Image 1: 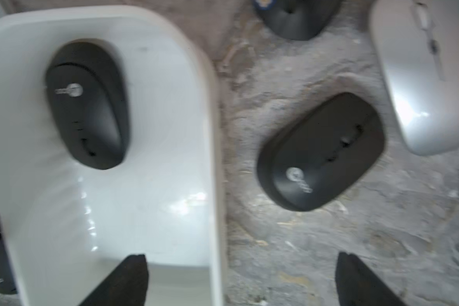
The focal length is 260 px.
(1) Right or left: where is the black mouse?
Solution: left
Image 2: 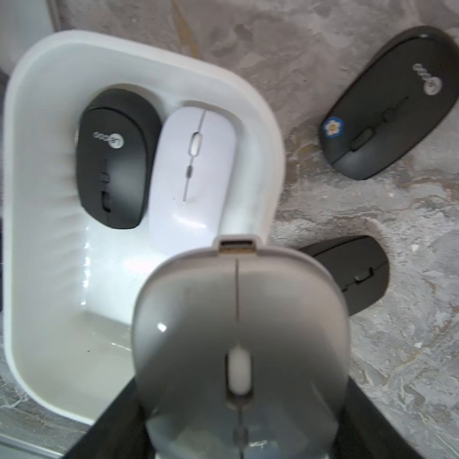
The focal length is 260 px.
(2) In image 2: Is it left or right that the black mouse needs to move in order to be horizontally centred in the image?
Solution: left
